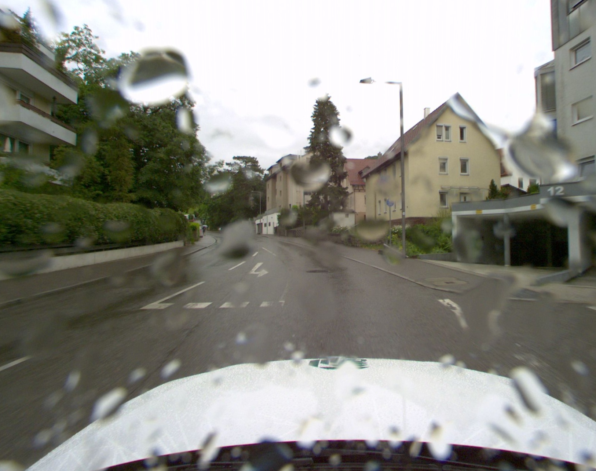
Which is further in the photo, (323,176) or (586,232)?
(323,176)

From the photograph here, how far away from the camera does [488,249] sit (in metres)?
19.7

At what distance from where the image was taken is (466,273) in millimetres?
10035

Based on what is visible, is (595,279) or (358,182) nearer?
(595,279)

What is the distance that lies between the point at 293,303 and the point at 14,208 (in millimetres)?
8925

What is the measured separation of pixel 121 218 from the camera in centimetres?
1656

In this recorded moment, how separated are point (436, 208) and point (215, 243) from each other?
22249 mm

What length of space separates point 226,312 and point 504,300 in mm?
5300

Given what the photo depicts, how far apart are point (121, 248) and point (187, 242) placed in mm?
10869

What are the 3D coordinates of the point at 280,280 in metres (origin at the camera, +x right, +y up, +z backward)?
(-0.45, -1.29, -10.64)

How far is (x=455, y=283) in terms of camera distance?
8.40 metres

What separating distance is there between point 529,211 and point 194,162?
24.2 m

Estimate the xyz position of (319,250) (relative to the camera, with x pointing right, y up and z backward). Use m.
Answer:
(1.54, -0.98, -23.72)

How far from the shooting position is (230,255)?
2169 centimetres

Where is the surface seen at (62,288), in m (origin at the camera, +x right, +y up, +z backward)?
(-6.09, -1.37, -10.05)

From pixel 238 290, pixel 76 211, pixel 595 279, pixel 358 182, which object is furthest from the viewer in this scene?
pixel 358 182

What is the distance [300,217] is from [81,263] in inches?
1503

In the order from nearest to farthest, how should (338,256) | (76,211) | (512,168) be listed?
(76,211) → (338,256) → (512,168)

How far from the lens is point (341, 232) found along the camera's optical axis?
29097 mm

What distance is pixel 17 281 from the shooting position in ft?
35.5

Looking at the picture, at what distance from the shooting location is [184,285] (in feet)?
34.0

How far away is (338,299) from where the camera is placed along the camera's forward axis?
7439 millimetres

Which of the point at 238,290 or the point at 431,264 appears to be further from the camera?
the point at 431,264
